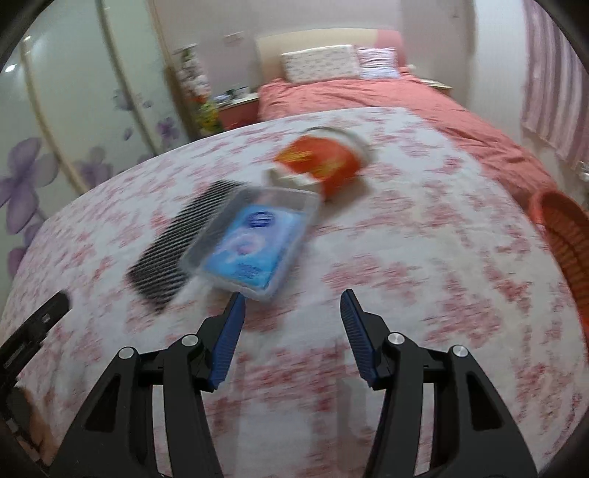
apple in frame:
no
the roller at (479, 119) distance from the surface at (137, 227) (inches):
can't see any roller
the table at (423, 239)–the surface at (286, 91) distance (inches):
71.4
can see the tray:
yes
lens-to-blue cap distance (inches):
no blue cap visible
